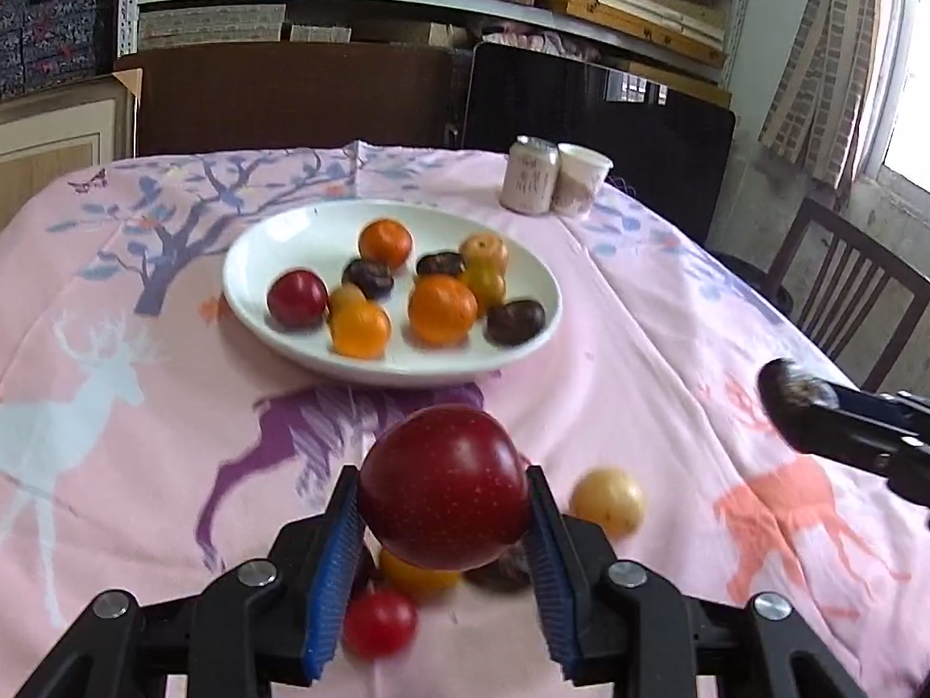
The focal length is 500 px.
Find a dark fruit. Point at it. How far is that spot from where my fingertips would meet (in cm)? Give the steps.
Where the fingertips would meet: pixel (439, 487), depth ≈ 13.1 cm
Dark fruit: pixel (296, 295), depth ≈ 31.1 cm
Ahead = object depth - fingertip depth = 31.1 - 13.1 = 18.0 cm
Right of the fingertips ≈ -9.3 cm
Down from the fingertips ≈ -7.6 cm
Straight-line distance = √(ahead² + right² + down²) = √(18.0² + (-9.3)² + (-7.6)²) = 21.6 cm
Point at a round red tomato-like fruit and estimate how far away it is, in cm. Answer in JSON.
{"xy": [440, 484], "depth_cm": 9.9}
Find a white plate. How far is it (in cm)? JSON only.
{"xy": [310, 236], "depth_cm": 41.9}
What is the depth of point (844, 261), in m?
0.73
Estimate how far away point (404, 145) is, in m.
1.25
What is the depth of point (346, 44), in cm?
106.1
